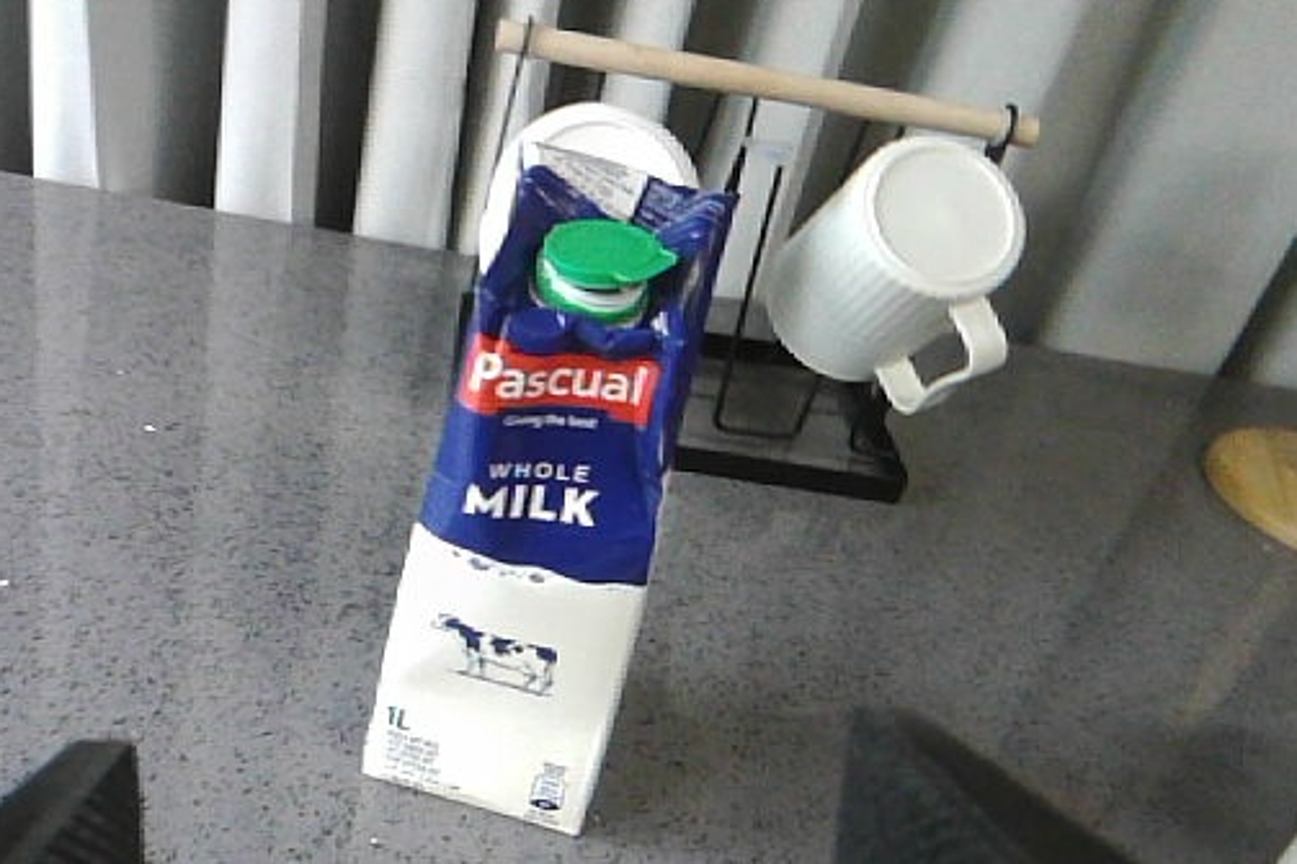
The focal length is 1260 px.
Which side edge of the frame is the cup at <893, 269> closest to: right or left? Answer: right
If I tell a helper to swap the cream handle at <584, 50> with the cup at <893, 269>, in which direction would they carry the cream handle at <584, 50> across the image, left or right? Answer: right
